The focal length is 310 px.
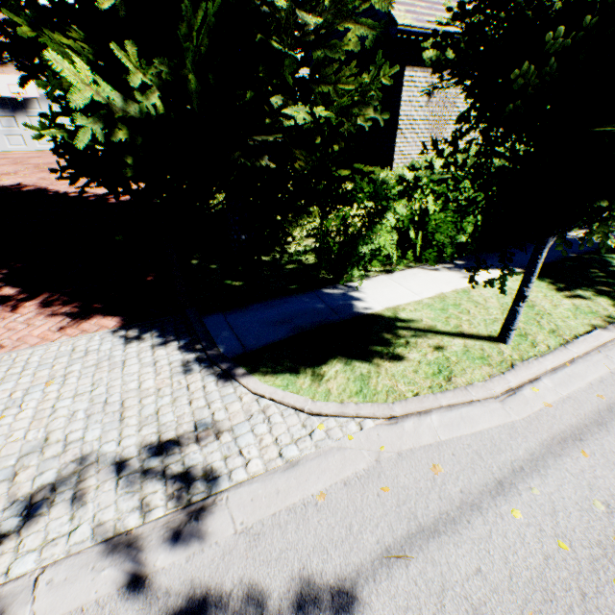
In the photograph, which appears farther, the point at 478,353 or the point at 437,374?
the point at 478,353

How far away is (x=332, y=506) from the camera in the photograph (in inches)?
104

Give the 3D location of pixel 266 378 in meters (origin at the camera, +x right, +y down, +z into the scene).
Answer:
(-0.51, 0.89, 3.85)

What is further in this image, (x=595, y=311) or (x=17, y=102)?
(x=17, y=102)

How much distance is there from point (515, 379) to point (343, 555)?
115 inches

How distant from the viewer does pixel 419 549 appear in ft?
7.77

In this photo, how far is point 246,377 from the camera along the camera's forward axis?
3867mm

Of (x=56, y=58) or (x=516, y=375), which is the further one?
(x=516, y=375)

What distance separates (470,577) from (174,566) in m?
2.16

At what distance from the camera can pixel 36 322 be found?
500cm

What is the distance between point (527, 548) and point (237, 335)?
3.83 m

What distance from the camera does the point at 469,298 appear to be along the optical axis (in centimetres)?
560

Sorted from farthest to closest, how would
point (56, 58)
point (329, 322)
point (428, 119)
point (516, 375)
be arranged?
point (428, 119) > point (329, 322) > point (516, 375) > point (56, 58)

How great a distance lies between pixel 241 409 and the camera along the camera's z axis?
11.5 feet

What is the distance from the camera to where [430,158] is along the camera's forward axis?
9719 millimetres

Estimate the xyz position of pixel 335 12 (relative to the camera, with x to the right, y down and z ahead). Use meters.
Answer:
(0.37, -3.84, 4.00)

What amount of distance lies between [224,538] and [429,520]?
167 cm

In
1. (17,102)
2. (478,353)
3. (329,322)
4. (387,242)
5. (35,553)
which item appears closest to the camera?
(35,553)

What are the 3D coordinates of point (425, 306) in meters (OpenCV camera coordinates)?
(2.05, -0.03, 5.36)

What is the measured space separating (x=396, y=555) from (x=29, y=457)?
347 cm

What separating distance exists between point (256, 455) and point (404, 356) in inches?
90.7

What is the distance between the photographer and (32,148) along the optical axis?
18562mm

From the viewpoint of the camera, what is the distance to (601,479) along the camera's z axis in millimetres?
2865
